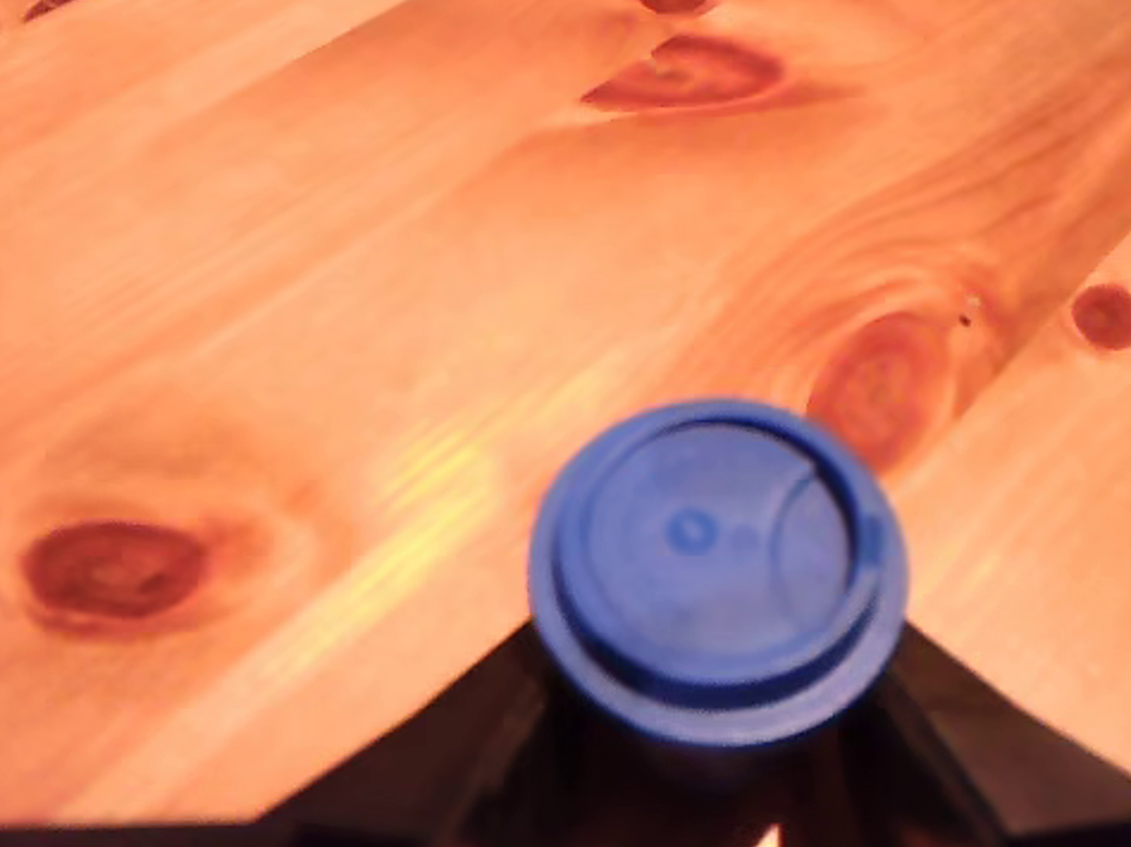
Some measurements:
1. Range to the blue coffee capsule at pixel (721, 573) in centimetres? Tell me briefly.
It's 9.4 cm away.
2. how wide is the blue coffee capsule at pixel (721, 573), more than 2.1 cm? Return a boolean.
True
